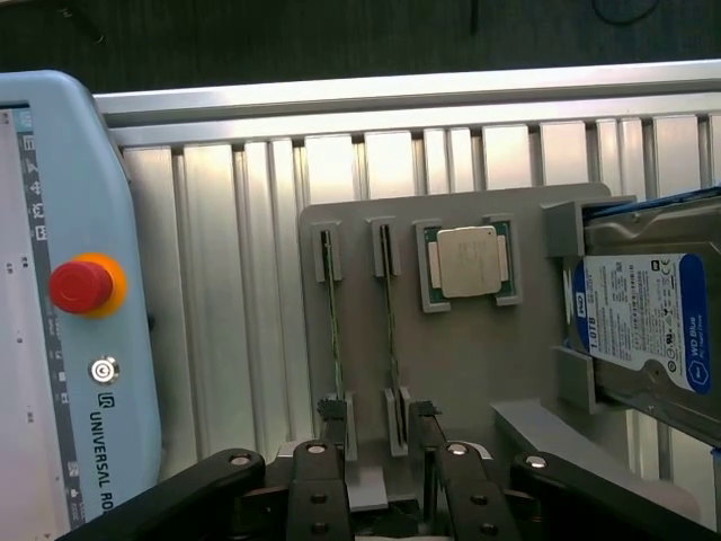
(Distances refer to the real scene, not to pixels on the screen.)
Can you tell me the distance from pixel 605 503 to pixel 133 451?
0.853 feet

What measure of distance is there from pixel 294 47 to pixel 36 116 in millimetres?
1029

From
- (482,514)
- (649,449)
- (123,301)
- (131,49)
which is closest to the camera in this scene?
(482,514)

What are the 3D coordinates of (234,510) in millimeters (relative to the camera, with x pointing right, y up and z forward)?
(-27, -50, 95)

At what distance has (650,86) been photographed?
305 millimetres

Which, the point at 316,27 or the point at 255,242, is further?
the point at 316,27

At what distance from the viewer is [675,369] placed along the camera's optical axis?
7.71 inches

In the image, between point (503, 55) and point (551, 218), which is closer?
point (551, 218)

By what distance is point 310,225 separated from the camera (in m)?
0.29

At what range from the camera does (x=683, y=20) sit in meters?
1.21

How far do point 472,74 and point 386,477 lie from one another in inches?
10.85

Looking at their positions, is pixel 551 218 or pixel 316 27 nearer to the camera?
pixel 551 218

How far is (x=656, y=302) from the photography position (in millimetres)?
204

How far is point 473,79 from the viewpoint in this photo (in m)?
0.30

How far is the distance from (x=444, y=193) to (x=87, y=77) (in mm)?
1210

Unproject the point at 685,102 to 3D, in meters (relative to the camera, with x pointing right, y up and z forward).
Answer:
(0.227, 0.121, 0.305)

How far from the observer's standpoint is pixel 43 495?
0.27m

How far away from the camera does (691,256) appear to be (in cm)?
18.2

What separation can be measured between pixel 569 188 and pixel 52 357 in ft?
1.12

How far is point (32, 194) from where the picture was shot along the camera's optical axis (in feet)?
0.83

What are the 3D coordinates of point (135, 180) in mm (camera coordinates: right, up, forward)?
(-148, 63, 292)

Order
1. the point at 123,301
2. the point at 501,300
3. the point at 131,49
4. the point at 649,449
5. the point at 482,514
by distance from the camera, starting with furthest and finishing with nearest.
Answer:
the point at 131,49
the point at 649,449
the point at 501,300
the point at 123,301
the point at 482,514

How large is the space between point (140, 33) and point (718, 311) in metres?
1.36
